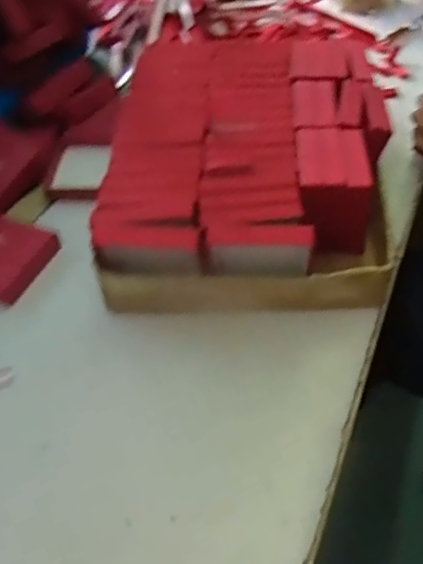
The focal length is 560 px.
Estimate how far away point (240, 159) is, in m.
0.563
